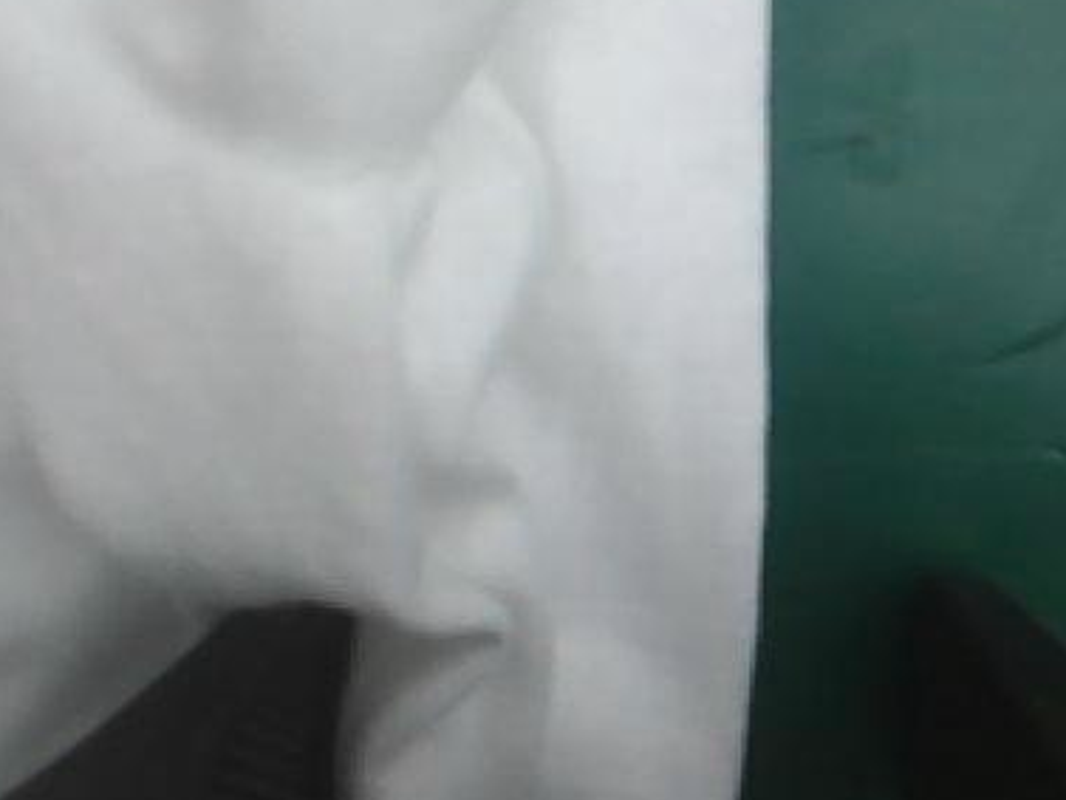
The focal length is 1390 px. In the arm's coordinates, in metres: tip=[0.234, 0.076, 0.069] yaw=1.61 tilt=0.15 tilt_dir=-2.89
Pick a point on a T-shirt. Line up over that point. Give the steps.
T-shirt: pixel (142, 199)
Spot straight below the gripper: (631, 669)
Gap right in the picture: about -0.036 m
Gap up in the picture: about 0.043 m
Picture right, in the arm's axes = (cos(yaw), sin(yaw)) = (cos(1.61), sin(1.61)) = (-0.039, 0.999)
Picture up, in the arm's axes = (-sin(yaw), cos(yaw)) = (-0.999, -0.039)
Move = gap right * picture right + gap up * picture up = -0.036 * (-0.039, 0.999) + 0.043 * (-0.999, -0.039) = (-0.042, -0.038) m
New position = tip + move = (0.234, 0.076) + (-0.042, -0.038) = (0.192, 0.038) m
Distance to move = sqrt((-0.042)^2 + (-0.038)^2) = 0.057 m
Already lined up (within 0.02 m)? 0.057 >= 0.02, so no
